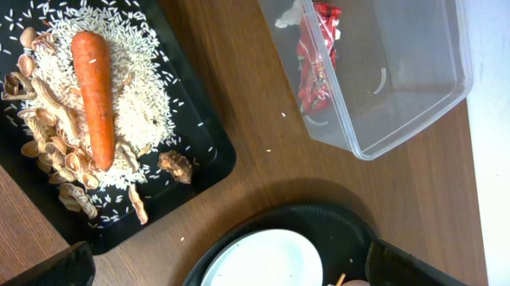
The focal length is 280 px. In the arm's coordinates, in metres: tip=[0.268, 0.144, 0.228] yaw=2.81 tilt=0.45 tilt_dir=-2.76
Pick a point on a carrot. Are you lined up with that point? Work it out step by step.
Carrot: at (89, 47)
Spot straight below the gripper: (158, 153)
Error right in the picture: about -0.060 m
Error up in the picture: about 0.102 m
Picture right, in the arm's axes = (cos(yaw), sin(yaw)) = (cos(2.81), sin(2.81)) = (-0.946, 0.326)
Picture up, in the arm's axes = (-sin(yaw), cos(yaw)) = (-0.326, -0.946)
Move = error right * picture right + error up * picture up = -0.060 * (-0.946, 0.326) + 0.102 * (-0.326, -0.946) = (0.024, -0.116) m
Target = tip + move = (0.268, 0.144) + (0.024, -0.116) = (0.292, 0.028) m
Distance to move = sqrt(0.024^2 + (-0.116)^2) = 0.118 m
Lined up (within 0.02 m)? 0.118 >= 0.02, so no
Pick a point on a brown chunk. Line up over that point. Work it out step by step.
Brown chunk: at (175, 164)
Spot straight below the gripper: (158, 153)
Error right in the picture: about 0.015 m
Error up in the picture: about -0.011 m
Picture right, in the arm's axes = (cos(yaw), sin(yaw)) = (cos(2.81), sin(2.81)) = (-0.946, 0.326)
Picture up, in the arm's axes = (-sin(yaw), cos(yaw)) = (-0.326, -0.946)
Move = error right * picture right + error up * picture up = 0.015 * (-0.946, 0.326) + (-0.011) * (-0.326, -0.946) = (-0.011, 0.015) m
Target = tip + move = (0.268, 0.144) + (-0.011, 0.015) = (0.257, 0.159) m
Distance to move = sqrt((-0.011)^2 + 0.015^2) = 0.019 m
Lined up already (within 0.02 m)? 0.019 < 0.02, so yes
